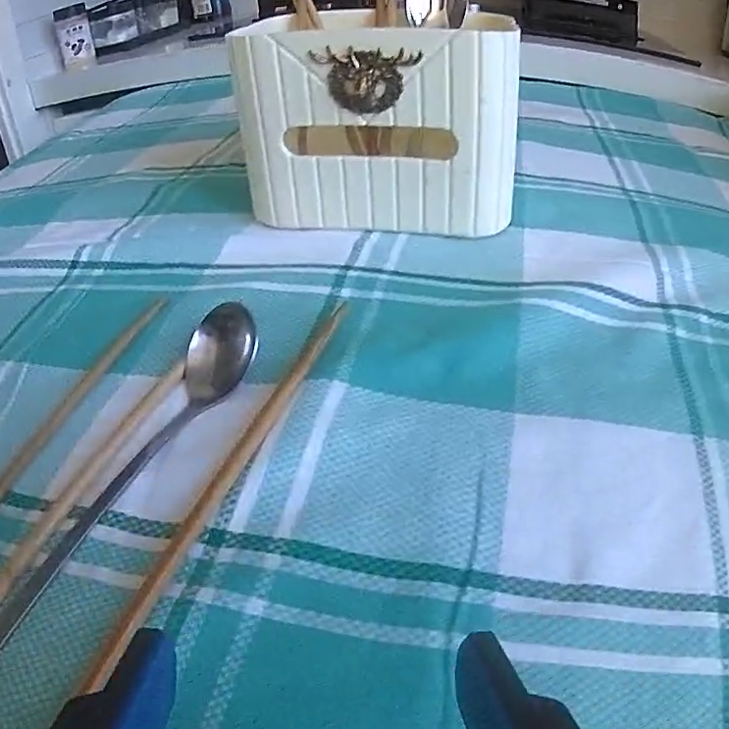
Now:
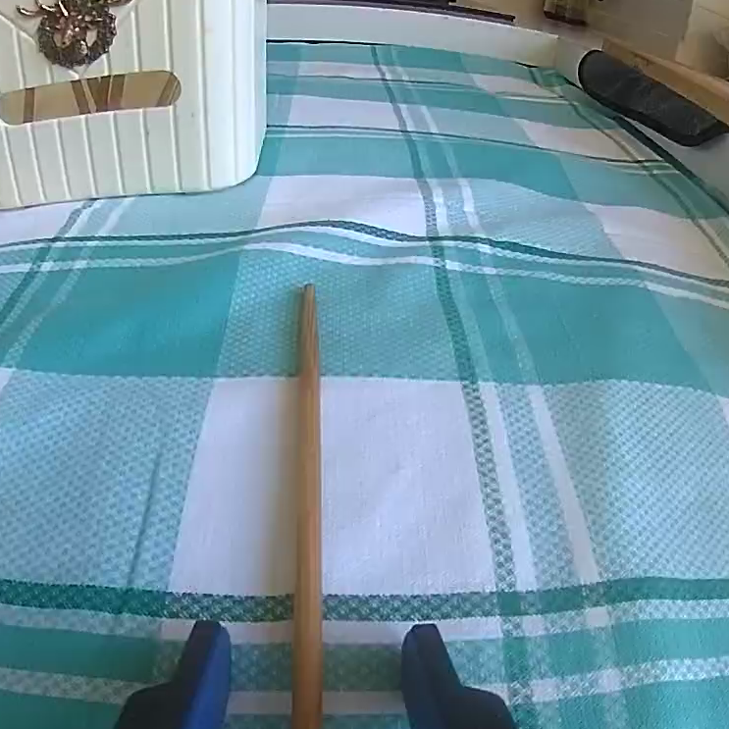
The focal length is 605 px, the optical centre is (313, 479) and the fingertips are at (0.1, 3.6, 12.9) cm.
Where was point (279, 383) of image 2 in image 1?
[564, 423]
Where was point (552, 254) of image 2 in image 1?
out of view
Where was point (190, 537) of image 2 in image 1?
[512, 536]
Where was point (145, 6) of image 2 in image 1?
[430, 70]
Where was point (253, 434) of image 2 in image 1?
[549, 462]
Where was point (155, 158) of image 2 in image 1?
[430, 203]
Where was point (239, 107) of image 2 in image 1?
[503, 167]
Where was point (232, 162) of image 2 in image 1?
[494, 214]
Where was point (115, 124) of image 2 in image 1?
[396, 169]
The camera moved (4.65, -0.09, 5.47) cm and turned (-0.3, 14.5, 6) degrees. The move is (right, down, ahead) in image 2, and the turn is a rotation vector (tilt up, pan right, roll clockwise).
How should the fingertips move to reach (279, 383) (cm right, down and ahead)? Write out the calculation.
Same point in image 1: (564, 423)
Lens distortion: too large to triangulate
Depth ≈ 18.1 cm
Right of the camera = (x - centre x) * depth / focal length = (279 - 313) * 18.1 / 605 = -1.0 cm
Down from the camera = (y - centre y) * depth / focal length = (383 - 479) * 18.1 / 605 = -2.9 cm
From the fingertips = (right, down, depth) - fingertips = (-1.0, -2.9, 18.1) - (0.1, 3.6, 12.9) = (-1.1, -6.5, 5.2) cm
Would closing now pinch that exact spot? no
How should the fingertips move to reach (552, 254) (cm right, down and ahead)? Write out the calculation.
Same point in image 1: out of view, so can't triangulate
Depth ≈ 24.4 cm
Right of the camera ≈ 10.8 cm
Down from the camera ≈ -10.2 cm
From the fingertips = (right, down, depth) - fingertips = (10.8, -10.2, 24.4) - (0.1, 3.6, 12.9) = (10.7, -13.8, 11.5) cm
Would closing now pinch that exact spot? no
